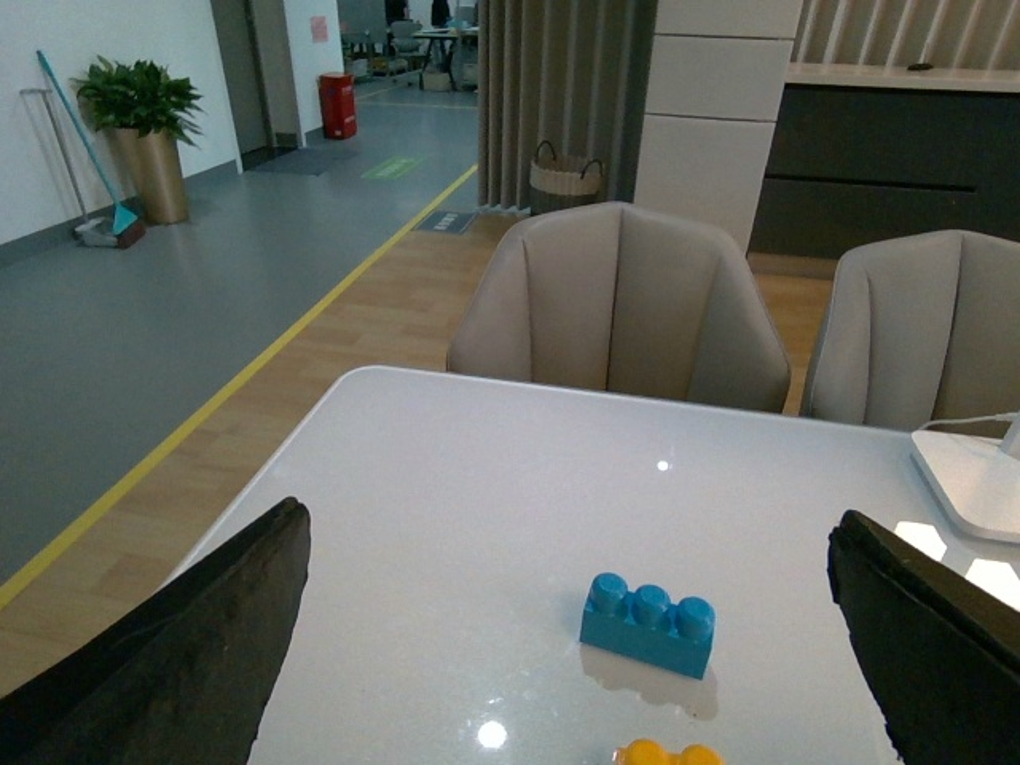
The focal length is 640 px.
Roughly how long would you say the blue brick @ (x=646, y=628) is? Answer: ~9 centimeters
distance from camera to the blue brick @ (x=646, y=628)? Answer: ~45 centimeters
